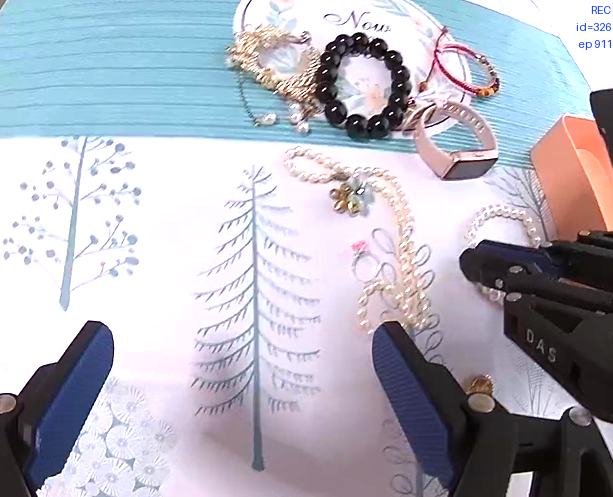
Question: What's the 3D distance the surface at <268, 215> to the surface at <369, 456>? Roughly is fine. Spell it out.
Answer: six inches

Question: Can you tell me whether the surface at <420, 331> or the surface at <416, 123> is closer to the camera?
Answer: the surface at <420, 331>

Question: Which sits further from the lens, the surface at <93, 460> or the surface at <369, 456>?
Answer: the surface at <369, 456>

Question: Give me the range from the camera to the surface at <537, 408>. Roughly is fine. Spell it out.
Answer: eight inches

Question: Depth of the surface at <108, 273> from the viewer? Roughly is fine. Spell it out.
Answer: seven inches

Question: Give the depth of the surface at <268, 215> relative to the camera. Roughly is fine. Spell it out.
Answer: eight inches

